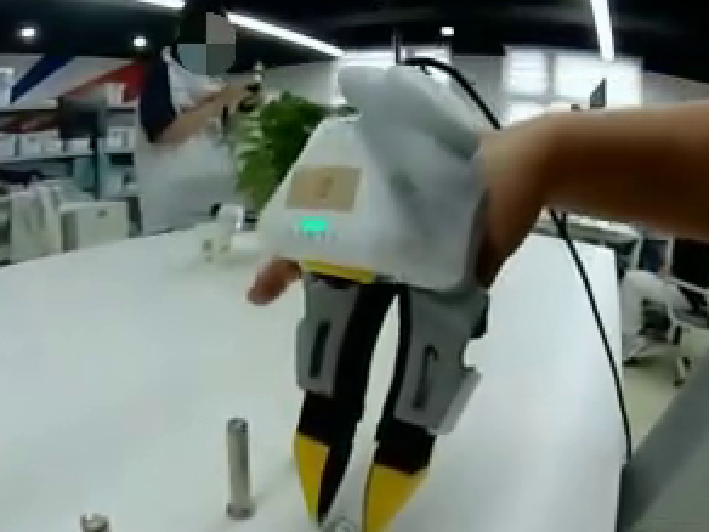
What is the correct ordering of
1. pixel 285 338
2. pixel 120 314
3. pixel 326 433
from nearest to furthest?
pixel 326 433, pixel 285 338, pixel 120 314

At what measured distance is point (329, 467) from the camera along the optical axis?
0.750ft

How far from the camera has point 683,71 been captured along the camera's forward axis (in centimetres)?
394.2

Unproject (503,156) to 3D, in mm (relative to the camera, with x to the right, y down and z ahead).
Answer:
(70, -54, 234)

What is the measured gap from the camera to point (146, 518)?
0.790 feet

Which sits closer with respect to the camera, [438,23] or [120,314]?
[120,314]

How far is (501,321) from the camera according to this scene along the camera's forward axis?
666 mm

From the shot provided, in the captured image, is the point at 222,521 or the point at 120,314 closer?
the point at 222,521

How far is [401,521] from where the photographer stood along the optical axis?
0.258 m

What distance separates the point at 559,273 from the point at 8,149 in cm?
450.5

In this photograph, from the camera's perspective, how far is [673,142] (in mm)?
237

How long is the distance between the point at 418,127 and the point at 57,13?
16.901 feet

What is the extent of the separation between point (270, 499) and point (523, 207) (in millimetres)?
210

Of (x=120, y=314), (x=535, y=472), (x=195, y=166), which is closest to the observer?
(x=535, y=472)

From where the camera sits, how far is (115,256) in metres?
1.046

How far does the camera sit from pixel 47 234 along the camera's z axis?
240.5cm

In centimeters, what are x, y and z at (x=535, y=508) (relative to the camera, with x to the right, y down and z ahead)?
(11.4, 14.2, 27.5)

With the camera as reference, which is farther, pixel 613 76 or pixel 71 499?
pixel 613 76

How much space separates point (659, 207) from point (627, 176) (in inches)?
1.10

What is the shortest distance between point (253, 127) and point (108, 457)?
70.3cm

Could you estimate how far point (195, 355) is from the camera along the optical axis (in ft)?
1.609

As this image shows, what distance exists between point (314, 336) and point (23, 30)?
515.5 cm

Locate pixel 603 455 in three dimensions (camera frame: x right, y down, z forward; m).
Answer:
(0.193, 0.134, 0.339)
